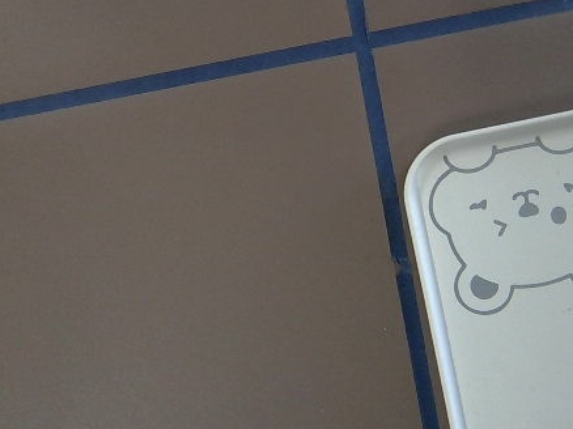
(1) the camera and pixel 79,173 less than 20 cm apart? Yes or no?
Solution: no
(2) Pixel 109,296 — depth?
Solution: 37.7 cm
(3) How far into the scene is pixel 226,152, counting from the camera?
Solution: 36.5 cm
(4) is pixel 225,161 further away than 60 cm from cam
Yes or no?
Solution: no
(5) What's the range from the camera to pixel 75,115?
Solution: 36.6 cm
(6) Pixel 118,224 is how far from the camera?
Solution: 37.2 cm
